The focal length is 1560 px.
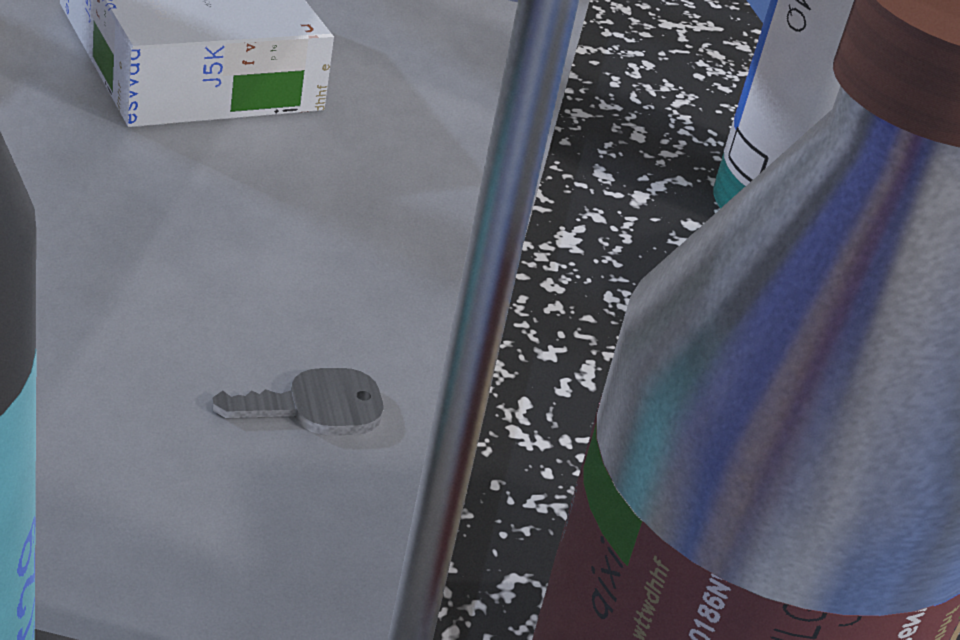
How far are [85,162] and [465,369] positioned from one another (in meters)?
0.25

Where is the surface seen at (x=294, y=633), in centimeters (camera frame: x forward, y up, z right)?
(34.9, -7.0, -4.1)

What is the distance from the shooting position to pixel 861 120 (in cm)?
20.5

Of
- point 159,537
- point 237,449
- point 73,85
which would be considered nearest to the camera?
point 159,537

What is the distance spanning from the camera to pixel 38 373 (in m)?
0.40

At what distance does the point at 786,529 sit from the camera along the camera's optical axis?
215 mm

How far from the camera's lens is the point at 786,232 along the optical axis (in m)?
0.21

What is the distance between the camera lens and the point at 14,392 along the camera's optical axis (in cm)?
23.2

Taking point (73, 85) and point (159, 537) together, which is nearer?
point (159, 537)

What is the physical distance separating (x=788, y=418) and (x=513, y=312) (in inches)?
10.34

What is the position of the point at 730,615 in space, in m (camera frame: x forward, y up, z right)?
(0.227, -0.043, 0.036)

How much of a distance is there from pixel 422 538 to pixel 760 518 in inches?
3.82

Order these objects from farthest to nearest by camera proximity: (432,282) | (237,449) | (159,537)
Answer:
(432,282), (237,449), (159,537)

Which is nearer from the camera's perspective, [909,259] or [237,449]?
[909,259]

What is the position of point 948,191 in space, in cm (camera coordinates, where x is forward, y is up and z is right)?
(20.3, 1.7, 6.1)

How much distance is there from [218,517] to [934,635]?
19.1 centimetres

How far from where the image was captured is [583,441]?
1.405 ft

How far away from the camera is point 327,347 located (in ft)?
1.42

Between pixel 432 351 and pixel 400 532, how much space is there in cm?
7.4

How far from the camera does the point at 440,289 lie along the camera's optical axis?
0.47 meters

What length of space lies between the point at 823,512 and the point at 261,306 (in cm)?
25.7

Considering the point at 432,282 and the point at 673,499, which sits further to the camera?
the point at 432,282

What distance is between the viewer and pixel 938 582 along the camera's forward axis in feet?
0.73
